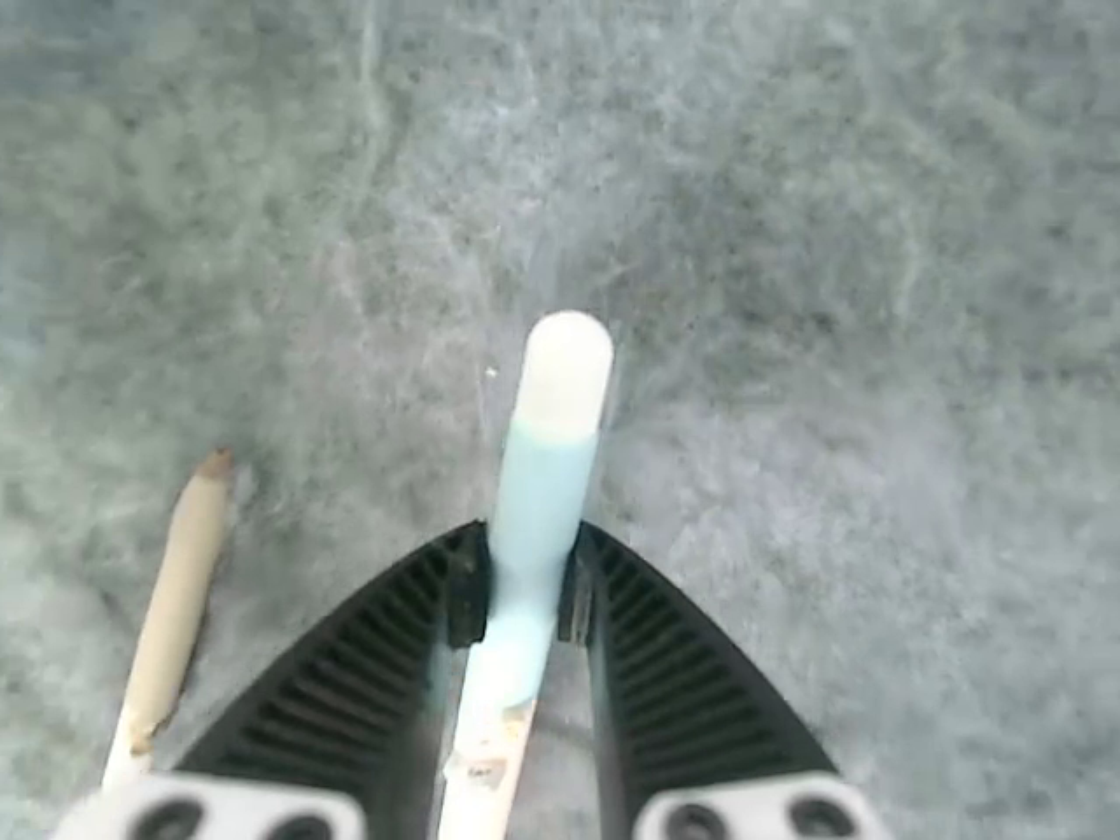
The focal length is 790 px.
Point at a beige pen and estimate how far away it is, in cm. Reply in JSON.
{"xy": [196, 532], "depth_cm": 17.5}
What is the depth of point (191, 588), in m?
0.179
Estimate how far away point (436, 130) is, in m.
0.151
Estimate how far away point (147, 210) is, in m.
0.162
